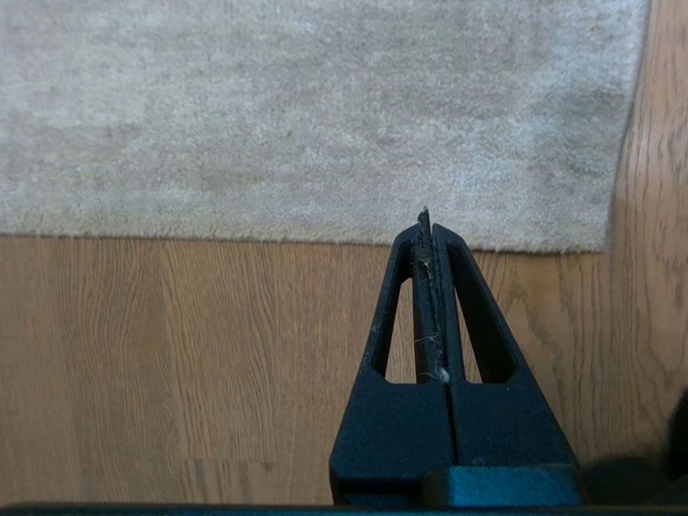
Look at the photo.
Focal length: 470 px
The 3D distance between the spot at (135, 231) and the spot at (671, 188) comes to 0.578 meters.
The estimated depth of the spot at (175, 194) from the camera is 0.513 meters.
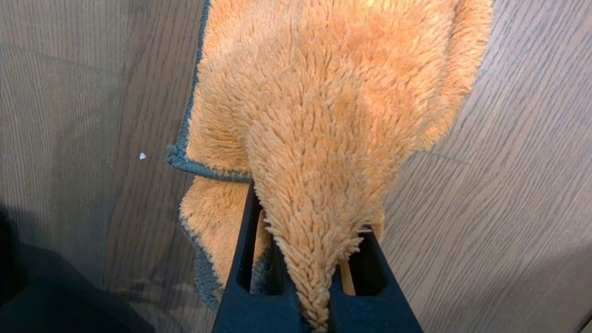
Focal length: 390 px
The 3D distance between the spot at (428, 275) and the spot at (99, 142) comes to 0.416 meters.
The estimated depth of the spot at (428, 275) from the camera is 0.484 meters.
